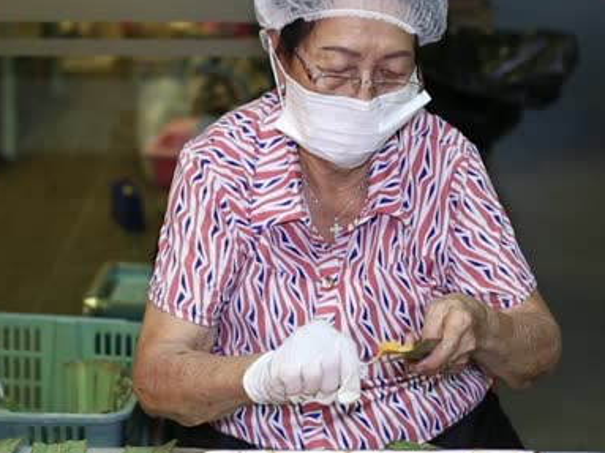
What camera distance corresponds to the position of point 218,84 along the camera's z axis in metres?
5.23

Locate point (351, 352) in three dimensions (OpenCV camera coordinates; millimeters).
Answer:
(67, 172, 1808)

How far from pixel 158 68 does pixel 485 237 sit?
385 cm

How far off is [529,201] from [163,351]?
13.7 feet

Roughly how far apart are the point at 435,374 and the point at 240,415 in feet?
1.10

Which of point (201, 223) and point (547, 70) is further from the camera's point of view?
point (547, 70)

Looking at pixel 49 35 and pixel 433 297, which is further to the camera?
pixel 49 35

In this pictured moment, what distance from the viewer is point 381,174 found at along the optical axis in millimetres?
2225

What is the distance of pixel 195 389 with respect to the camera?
2.03 m

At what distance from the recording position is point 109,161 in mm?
6314

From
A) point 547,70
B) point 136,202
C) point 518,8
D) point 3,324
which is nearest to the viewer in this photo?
point 3,324

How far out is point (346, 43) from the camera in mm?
2080

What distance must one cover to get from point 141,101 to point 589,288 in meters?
2.32

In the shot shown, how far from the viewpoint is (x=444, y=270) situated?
7.42 ft

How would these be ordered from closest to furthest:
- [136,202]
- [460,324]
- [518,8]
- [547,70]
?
[460,324] < [547,70] < [136,202] < [518,8]

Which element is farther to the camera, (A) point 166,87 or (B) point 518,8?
(B) point 518,8

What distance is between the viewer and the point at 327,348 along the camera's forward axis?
1791mm

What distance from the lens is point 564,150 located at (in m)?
6.94

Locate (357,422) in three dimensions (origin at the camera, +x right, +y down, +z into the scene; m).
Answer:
(0.09, 0.32, 2.16)

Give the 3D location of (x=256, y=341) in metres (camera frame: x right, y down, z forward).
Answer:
(-0.08, 0.19, 2.20)

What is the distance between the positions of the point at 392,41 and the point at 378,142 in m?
0.17

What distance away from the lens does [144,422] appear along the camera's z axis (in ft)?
8.51

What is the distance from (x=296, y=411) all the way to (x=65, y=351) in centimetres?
89
